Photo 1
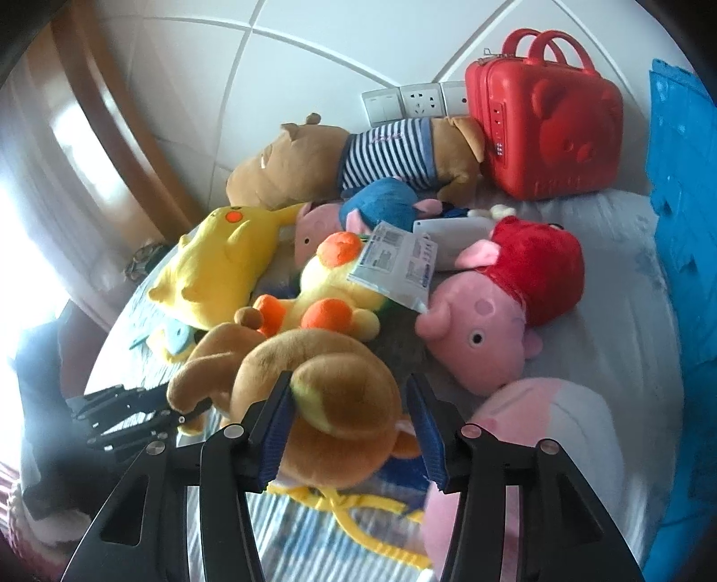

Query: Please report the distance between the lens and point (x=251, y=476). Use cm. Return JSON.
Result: {"estimate_cm": 5.8}
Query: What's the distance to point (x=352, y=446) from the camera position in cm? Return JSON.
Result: {"estimate_cm": 10.9}
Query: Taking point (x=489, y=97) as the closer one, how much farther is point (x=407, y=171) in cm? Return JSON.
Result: {"estimate_cm": 11.0}
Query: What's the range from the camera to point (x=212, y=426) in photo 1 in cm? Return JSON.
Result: {"estimate_cm": 28.7}
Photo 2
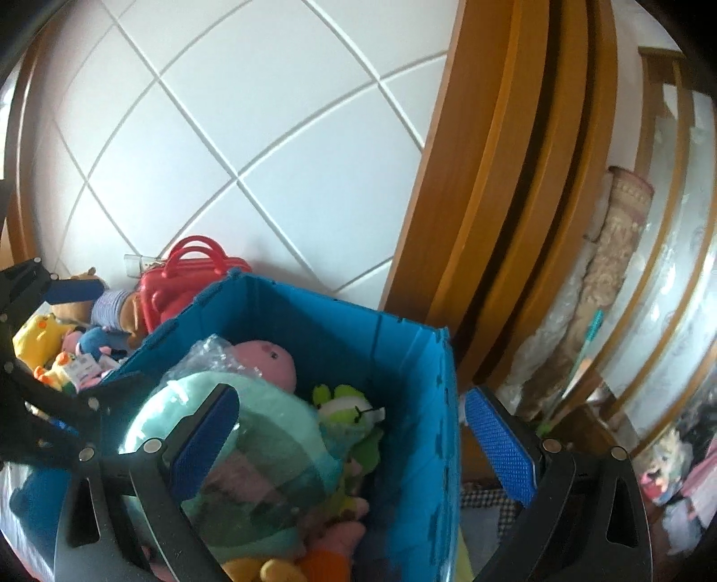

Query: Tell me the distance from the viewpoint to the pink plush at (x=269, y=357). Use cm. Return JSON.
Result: {"estimate_cm": 46.4}
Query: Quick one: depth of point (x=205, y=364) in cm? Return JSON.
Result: {"estimate_cm": 27.0}
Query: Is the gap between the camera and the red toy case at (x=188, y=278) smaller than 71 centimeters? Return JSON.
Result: {"estimate": true}
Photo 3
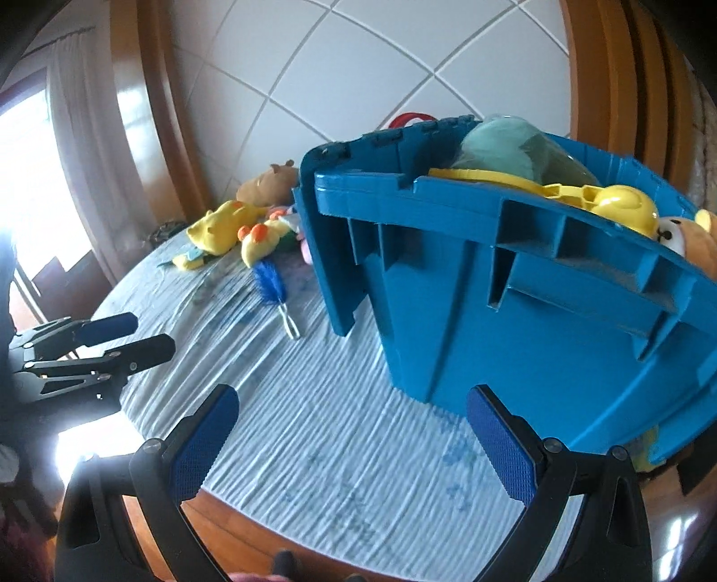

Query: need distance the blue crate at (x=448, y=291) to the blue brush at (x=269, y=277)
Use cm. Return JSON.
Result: {"estimate_cm": 46.2}
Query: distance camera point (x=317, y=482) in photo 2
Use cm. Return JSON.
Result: {"estimate_cm": 26.2}
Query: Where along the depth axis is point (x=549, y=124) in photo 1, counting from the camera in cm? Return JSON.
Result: {"estimate_cm": 23.9}
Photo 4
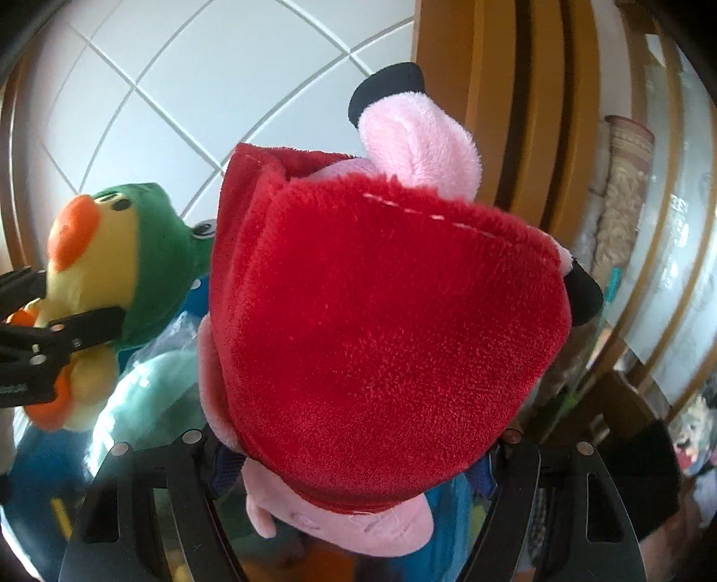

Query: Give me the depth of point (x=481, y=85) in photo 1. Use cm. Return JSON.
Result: {"estimate_cm": 26.0}
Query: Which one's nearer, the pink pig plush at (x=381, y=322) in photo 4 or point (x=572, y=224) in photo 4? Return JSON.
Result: {"estimate": "pink pig plush at (x=381, y=322) in photo 4"}
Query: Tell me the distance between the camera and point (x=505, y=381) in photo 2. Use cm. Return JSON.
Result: {"estimate_cm": 83.1}
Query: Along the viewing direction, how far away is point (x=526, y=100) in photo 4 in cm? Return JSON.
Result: {"estimate_cm": 37.9}
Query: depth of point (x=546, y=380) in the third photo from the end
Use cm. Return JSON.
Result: {"estimate_cm": 82.2}
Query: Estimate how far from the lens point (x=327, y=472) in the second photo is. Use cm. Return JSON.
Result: {"estimate_cm": 27.3}
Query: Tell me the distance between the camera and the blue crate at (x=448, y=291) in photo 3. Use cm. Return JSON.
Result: {"estimate_cm": 19.2}
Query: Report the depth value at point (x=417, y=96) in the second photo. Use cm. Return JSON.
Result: {"estimate_cm": 51.0}
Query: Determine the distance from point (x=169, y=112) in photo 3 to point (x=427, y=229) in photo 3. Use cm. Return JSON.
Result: {"estimate_cm": 133.2}
